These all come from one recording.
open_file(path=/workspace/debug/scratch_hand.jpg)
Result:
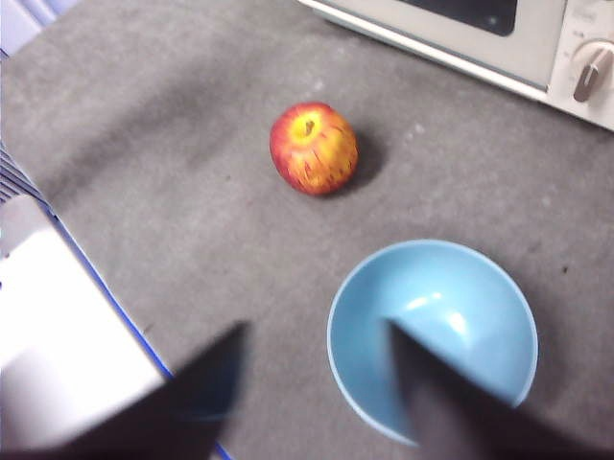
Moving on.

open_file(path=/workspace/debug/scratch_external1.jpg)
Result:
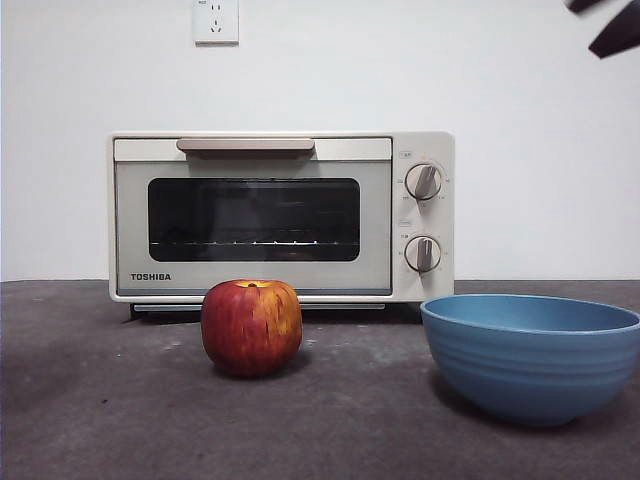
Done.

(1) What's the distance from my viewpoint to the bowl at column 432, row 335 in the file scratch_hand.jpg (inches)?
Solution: Roughly 12.1 inches
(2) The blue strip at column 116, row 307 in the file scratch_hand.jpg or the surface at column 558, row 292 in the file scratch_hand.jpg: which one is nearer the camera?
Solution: The surface at column 558, row 292 in the file scratch_hand.jpg
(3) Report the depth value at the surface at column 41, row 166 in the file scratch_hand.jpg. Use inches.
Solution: Roughly 20.4 inches
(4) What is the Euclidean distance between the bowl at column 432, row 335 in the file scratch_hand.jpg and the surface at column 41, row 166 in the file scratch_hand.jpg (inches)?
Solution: Roughly 19.1 inches
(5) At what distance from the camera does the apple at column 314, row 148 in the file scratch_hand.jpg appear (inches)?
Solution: Roughly 13.5 inches
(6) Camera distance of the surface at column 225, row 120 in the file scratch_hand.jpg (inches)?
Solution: Roughly 18.5 inches
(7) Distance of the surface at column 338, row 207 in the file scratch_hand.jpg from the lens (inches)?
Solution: Roughly 14.9 inches
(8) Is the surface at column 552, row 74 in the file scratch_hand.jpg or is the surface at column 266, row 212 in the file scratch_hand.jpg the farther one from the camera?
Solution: The surface at column 266, row 212 in the file scratch_hand.jpg
